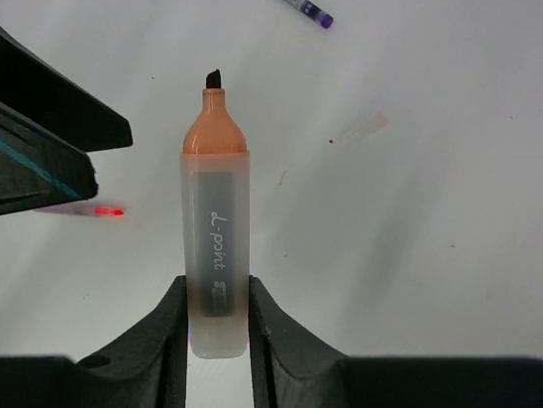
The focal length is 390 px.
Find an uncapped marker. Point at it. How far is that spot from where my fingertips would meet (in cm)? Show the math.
Where the fingertips would meet: pixel (219, 287), depth ~ 14.9 cm
Uncapped marker: pixel (217, 184), depth ~ 12.8 cm
Ahead = object depth - fingertip depth = 12.8 - 14.9 = -2.1 cm
Right of the fingertips ~ 0.0 cm
Down from the fingertips ~ -3.7 cm
Straight-line distance = sqrt(ahead**2 + right**2 + down**2) = sqrt((-2.1)**2 + 0.0**2 + (-3.7)**2) = 4.3 cm
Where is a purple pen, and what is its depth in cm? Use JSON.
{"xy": [305, 9], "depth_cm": 31.4}
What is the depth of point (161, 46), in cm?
36.5
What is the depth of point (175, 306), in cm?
11.3
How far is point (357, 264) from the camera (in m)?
0.28
